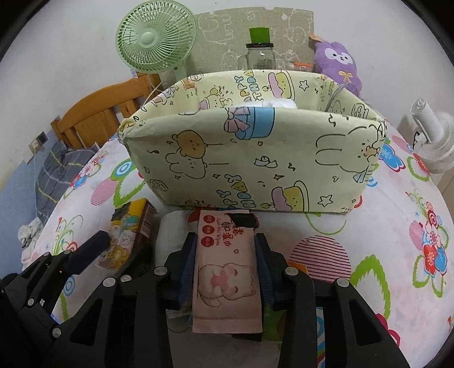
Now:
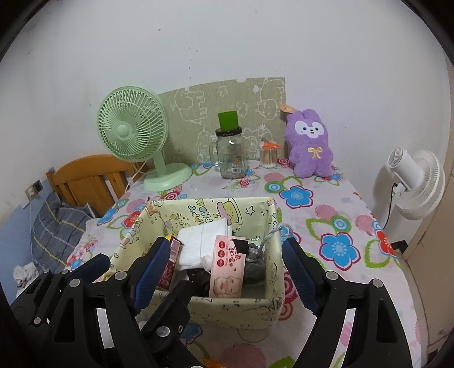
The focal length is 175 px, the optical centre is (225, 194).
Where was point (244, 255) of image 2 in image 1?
hidden
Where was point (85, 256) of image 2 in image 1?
[92, 170]
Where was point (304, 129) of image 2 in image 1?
[334, 55]
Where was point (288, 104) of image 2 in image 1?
[316, 35]
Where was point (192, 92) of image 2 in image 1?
[218, 16]
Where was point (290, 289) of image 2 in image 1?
hidden
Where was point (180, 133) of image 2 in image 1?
[203, 53]
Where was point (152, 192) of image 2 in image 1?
hidden
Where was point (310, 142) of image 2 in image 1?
[341, 66]
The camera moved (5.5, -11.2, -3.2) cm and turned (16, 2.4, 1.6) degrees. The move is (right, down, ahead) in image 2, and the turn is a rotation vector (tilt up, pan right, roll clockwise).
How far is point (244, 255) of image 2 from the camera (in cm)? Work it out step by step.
Match in image 1: hidden, so can't triangulate
Depth by eye: about 20.1 cm
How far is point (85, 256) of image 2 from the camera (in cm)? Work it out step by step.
Match in image 1: (92, 170)
Lens distortion: too large to triangulate
Depth by eye: about 29.5 cm
